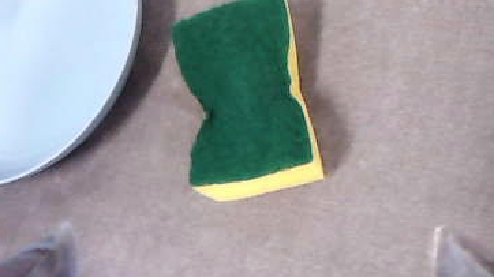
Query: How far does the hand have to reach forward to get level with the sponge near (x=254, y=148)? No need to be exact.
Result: Estimated 0.17 m.
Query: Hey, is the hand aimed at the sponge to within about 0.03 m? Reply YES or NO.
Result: NO.
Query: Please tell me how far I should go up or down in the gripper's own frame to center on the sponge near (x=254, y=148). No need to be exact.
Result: It's 0.05 m down.
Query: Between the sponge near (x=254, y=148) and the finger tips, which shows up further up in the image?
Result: In the image, the sponge near (x=254, y=148) appears further up.
